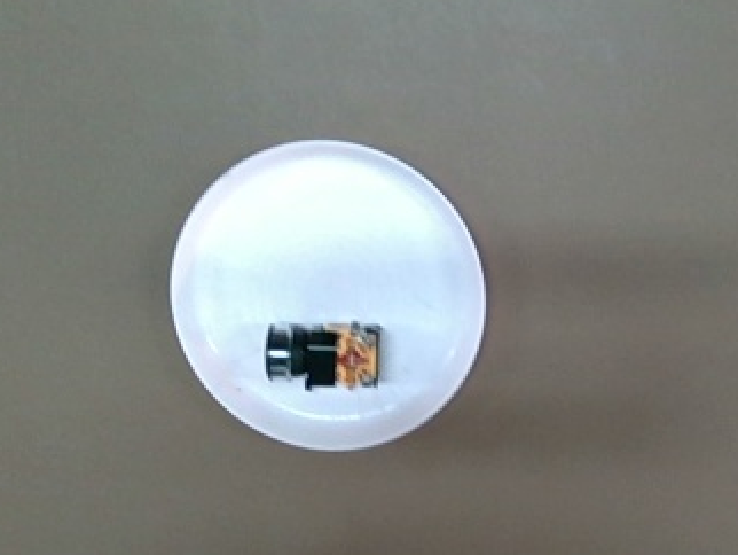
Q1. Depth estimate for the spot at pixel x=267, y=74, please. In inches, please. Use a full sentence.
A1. From where the picture was taken, the spot at pixel x=267, y=74 is about 20.8 in away.

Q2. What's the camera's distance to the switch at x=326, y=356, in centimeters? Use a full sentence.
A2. The z-distance from the camera to the switch at x=326, y=356 is 52.2 cm.

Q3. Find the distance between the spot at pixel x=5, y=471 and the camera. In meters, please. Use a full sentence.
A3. The spot at pixel x=5, y=471 sits 0.587 m from the camera.

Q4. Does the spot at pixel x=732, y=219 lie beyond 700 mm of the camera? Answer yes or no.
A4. No.

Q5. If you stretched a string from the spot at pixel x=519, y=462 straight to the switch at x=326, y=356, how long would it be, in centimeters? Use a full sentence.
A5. The distance of the spot at pixel x=519, y=462 from the switch at x=326, y=356 is about 14.2 cm.

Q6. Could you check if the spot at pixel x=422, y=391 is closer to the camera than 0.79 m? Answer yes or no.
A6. Yes.

